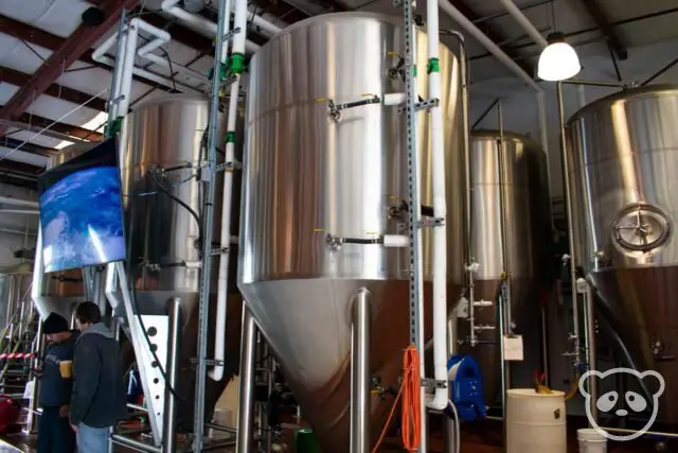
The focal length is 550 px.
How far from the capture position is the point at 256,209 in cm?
279

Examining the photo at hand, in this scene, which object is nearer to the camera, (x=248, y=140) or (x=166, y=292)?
(x=248, y=140)

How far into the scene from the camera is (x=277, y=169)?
270cm

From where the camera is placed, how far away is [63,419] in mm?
3775

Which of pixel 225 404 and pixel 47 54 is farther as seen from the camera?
pixel 47 54

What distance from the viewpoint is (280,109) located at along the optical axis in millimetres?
2764

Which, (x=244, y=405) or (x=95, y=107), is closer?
(x=244, y=405)

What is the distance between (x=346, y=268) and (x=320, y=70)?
969mm

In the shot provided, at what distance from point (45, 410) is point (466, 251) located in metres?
3.04

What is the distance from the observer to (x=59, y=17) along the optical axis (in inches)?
205

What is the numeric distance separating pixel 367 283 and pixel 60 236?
246 centimetres

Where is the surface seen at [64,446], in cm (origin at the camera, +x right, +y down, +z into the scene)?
(-188, 150, 376)

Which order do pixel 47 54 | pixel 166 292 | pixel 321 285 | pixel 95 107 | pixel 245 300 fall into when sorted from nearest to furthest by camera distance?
pixel 321 285 → pixel 245 300 → pixel 166 292 → pixel 47 54 → pixel 95 107

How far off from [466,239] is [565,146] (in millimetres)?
1975

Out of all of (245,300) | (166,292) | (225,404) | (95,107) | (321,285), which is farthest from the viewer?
(95,107)

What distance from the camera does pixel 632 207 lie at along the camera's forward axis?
3.72m

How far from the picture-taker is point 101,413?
329cm

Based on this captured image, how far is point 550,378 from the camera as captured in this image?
5.57 meters

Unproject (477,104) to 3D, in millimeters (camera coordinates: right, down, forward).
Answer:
(1691, -1491, 6730)

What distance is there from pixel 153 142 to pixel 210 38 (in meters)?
2.30

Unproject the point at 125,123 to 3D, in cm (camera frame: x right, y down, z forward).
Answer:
(-161, -78, 415)

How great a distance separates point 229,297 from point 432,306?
1.66 m

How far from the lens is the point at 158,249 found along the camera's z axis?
373 cm
